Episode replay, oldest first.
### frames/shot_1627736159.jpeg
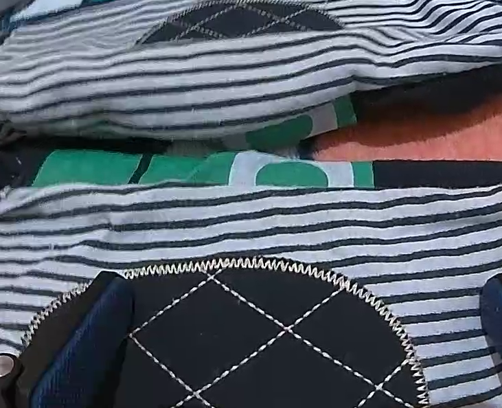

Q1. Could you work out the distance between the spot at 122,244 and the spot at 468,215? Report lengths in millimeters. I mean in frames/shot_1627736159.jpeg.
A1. 111mm

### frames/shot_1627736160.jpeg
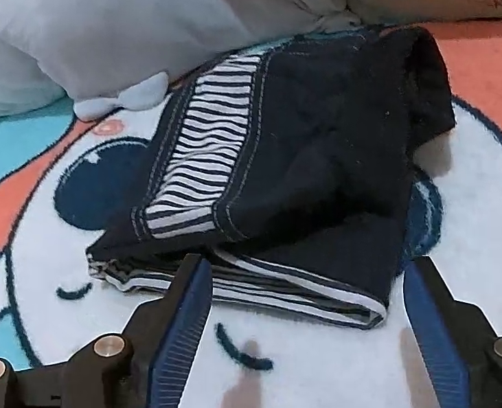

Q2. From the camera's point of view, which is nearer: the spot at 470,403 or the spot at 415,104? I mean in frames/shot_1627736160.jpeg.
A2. The spot at 470,403

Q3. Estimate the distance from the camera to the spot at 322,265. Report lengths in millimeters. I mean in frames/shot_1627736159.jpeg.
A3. 119mm

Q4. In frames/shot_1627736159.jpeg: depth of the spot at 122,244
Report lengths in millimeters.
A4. 134mm

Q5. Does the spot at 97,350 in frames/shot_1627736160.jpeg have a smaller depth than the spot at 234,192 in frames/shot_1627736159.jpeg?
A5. Yes

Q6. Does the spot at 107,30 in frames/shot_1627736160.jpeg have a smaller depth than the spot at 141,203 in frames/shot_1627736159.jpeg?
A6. No

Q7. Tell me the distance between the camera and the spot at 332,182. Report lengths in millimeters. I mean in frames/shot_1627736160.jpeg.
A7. 160mm

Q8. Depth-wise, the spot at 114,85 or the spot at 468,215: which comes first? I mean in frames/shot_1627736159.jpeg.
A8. The spot at 468,215

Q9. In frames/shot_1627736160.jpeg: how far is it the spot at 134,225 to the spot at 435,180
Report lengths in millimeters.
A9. 148mm

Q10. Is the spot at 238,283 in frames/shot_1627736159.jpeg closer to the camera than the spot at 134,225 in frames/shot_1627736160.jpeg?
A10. Yes

